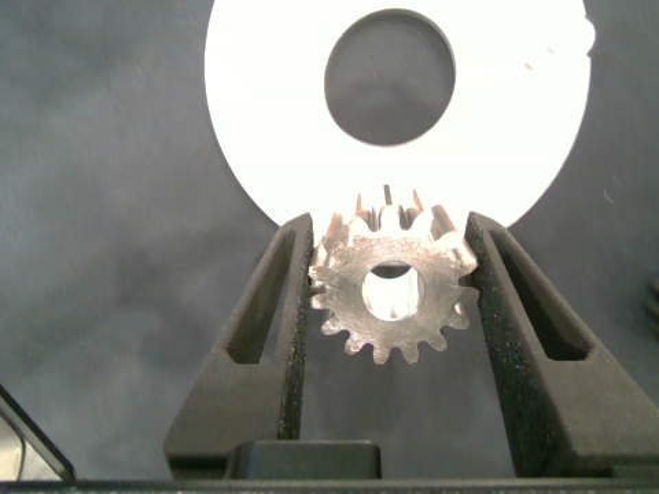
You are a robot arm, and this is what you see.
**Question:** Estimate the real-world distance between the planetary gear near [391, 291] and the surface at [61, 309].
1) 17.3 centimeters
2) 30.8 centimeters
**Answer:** 1)

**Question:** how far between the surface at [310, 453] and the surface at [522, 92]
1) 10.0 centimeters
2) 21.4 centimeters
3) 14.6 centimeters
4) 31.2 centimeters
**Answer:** 3)

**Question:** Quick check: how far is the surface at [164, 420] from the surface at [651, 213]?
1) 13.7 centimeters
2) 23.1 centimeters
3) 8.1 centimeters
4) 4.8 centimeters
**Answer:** 2)

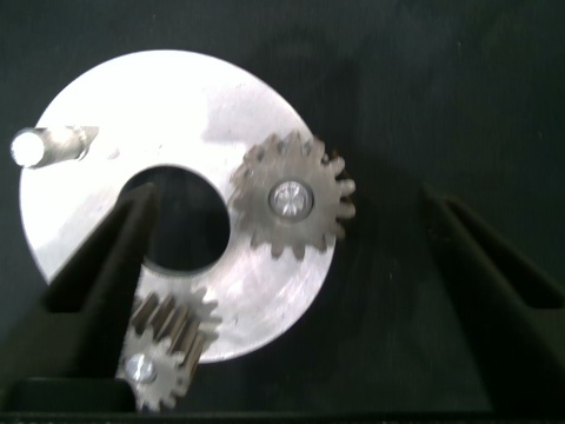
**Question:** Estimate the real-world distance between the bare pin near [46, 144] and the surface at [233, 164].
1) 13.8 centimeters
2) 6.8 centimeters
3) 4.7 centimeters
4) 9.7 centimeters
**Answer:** 2)

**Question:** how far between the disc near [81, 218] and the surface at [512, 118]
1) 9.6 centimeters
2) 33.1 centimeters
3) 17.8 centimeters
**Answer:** 3)

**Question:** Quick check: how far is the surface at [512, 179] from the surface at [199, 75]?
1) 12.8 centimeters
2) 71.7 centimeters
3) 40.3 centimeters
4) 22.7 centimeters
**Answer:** 1)

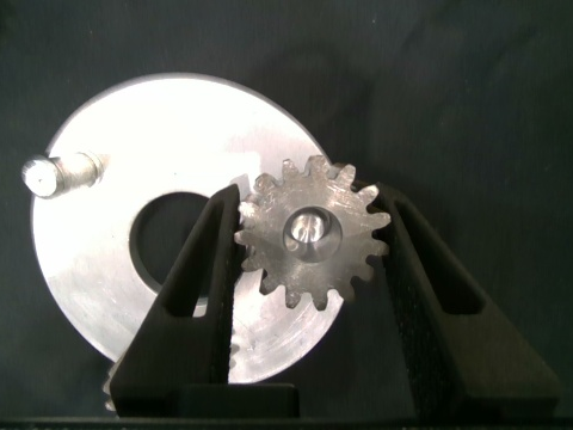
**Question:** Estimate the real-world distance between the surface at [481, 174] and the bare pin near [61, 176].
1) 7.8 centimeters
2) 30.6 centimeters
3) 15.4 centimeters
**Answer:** 3)

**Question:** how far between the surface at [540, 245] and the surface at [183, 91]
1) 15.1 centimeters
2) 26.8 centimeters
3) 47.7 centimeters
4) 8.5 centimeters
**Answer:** 1)

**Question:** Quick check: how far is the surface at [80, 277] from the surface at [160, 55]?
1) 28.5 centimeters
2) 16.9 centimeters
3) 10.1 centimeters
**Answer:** 3)

